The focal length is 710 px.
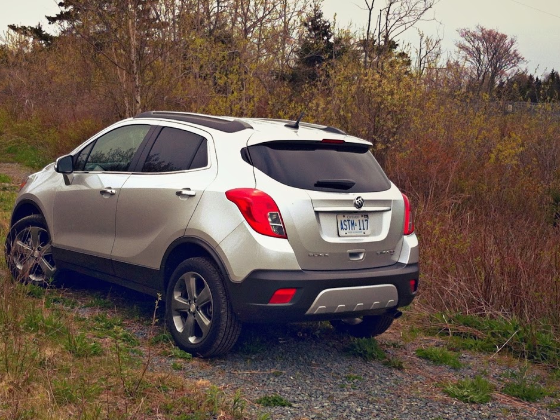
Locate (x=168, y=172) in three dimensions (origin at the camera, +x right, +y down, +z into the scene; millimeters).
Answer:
(-906, -307, 5744)

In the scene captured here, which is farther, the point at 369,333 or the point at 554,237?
the point at 554,237

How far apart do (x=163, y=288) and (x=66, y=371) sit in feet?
3.53

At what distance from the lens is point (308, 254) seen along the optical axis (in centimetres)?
502

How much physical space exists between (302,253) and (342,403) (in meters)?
1.05

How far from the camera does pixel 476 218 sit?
10.4 metres

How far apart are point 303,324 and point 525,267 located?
90.9 inches

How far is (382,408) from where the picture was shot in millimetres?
4920

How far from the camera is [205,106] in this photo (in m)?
17.3

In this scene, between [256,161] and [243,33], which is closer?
[256,161]

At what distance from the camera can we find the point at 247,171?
16.9 feet

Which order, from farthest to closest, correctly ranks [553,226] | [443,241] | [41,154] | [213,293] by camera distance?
1. [41,154]
2. [553,226]
3. [443,241]
4. [213,293]

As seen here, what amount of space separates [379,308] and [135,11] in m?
13.0

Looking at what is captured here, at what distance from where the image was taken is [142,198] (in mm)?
5807

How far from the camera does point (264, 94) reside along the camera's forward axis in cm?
1631

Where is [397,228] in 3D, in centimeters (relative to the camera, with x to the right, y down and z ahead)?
(90, 14, 559)

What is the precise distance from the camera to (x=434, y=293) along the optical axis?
7.75 metres

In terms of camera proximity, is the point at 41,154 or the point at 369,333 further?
the point at 41,154

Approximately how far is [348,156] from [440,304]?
2664 millimetres

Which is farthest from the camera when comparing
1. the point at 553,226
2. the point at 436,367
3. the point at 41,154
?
the point at 41,154

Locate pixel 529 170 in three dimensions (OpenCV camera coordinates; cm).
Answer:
(572, -92, 1683)

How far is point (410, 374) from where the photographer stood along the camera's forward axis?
5.77 m

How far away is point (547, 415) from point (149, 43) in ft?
44.8
